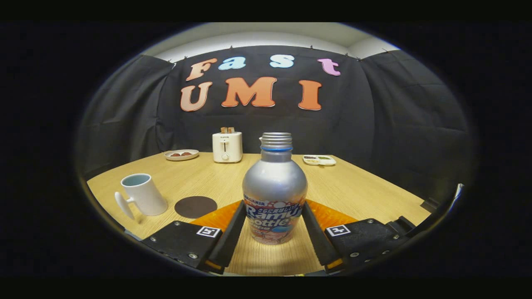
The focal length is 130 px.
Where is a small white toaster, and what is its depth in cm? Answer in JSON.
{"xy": [227, 146], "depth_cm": 63.9}
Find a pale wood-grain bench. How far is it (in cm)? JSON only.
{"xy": [365, 195], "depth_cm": 27.9}
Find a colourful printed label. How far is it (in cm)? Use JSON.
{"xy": [274, 220], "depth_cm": 12.1}
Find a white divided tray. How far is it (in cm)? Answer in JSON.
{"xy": [318, 159], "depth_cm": 63.5}
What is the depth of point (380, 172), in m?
0.69
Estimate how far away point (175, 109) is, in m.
0.89
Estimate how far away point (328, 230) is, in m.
0.07
